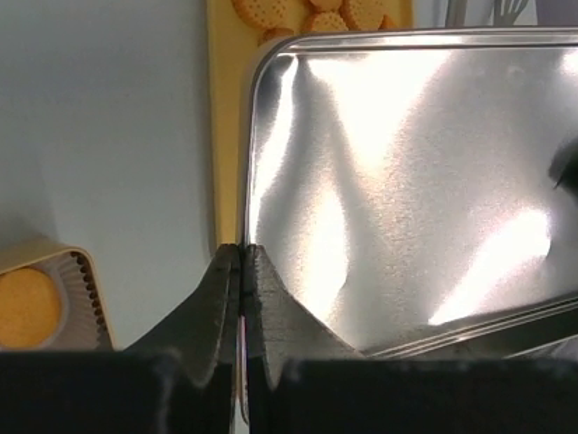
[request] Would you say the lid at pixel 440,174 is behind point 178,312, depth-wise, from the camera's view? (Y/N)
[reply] Y.
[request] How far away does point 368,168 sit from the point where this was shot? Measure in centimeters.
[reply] It's about 16.4 centimeters away.
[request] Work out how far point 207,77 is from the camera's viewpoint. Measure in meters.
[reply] The camera is 0.366 meters from point 207,77.
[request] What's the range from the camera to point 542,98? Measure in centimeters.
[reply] 18.6 centimeters or so.
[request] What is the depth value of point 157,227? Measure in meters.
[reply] About 0.351 meters from the camera.
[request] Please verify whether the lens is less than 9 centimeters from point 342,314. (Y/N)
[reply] N.
